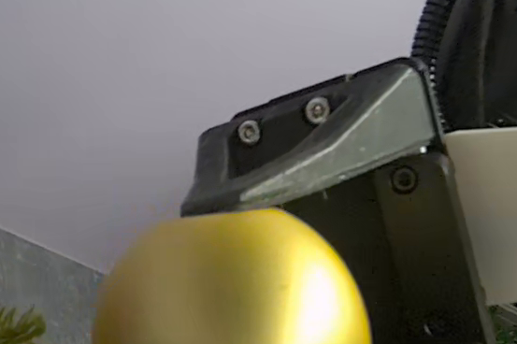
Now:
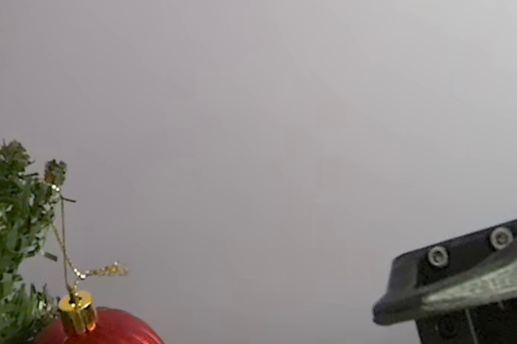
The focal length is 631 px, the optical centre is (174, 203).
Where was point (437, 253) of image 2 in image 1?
moved
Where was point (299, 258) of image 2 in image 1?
[119, 42]
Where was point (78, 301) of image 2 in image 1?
out of view
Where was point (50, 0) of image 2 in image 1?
out of view
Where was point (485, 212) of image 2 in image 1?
out of view
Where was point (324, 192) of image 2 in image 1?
out of view
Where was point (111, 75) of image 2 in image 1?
out of view
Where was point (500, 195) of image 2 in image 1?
out of view
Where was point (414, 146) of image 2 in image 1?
out of view
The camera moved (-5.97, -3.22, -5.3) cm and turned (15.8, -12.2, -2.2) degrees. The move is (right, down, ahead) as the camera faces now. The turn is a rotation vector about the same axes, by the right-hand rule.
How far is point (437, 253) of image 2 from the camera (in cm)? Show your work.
Match in image 1: it moved, so can't triangulate
Estimated depth ~ 17.5 cm
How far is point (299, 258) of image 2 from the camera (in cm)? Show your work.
Match in image 1: (119, 42)
Lens distortion: small, but non-square pixels can throw off triangulation
Estimated depth ~ 78.7 cm
